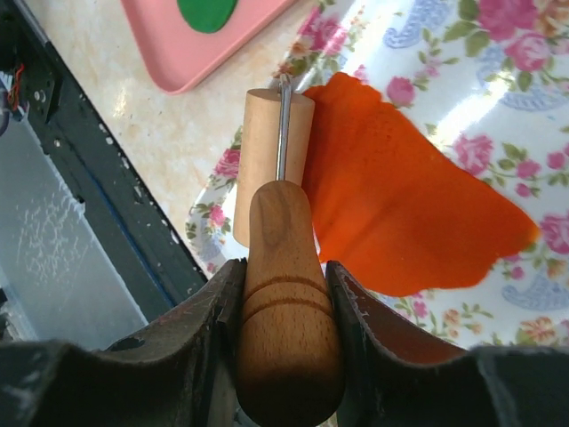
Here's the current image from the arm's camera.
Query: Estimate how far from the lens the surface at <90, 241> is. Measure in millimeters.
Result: Its depth is about 462 millimeters.
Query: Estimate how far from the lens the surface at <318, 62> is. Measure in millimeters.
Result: Its depth is about 230 millimeters.
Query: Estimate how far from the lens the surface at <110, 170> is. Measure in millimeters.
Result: Its depth is about 407 millimeters.
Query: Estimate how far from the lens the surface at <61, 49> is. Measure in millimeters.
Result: Its depth is about 417 millimeters.
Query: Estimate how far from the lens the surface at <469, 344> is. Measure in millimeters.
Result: Its depth is about 210 millimeters.
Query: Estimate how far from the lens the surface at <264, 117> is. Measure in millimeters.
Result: Its depth is about 216 millimeters.
